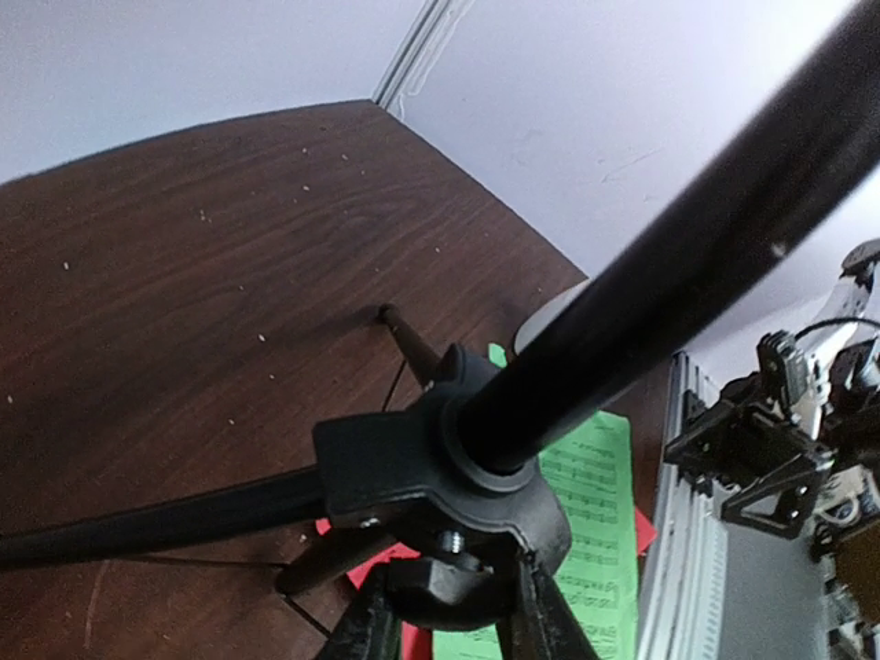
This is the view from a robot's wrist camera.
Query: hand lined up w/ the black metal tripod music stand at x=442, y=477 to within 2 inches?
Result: Yes.
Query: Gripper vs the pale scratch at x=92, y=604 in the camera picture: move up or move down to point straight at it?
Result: Down.
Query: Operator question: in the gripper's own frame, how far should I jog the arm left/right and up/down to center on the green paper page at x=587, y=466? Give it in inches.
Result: Right: 5.1 inches and down: 8.3 inches.
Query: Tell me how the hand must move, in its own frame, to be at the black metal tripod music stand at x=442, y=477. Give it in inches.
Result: Left: 0.1 inches, up: 0.9 inches and forward: 0.4 inches.
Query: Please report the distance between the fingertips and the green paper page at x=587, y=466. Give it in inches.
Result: 14.9 inches.
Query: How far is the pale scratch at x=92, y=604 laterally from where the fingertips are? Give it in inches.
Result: Left: 7.9 inches.
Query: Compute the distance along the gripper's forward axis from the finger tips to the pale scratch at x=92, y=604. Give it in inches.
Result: 1.2 inches.
